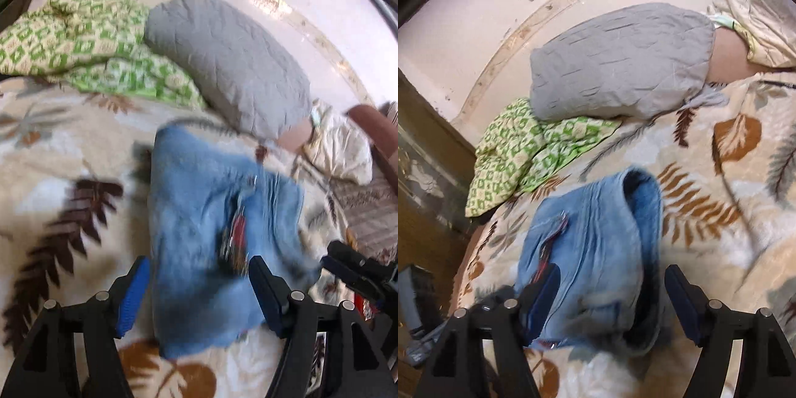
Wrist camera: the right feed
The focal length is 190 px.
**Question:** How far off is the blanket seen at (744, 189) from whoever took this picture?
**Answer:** around 0.167 metres

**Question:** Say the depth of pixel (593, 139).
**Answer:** around 0.494 metres

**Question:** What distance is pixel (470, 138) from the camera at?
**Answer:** around 1.077 metres

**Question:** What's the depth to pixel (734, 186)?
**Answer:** around 0.181 metres

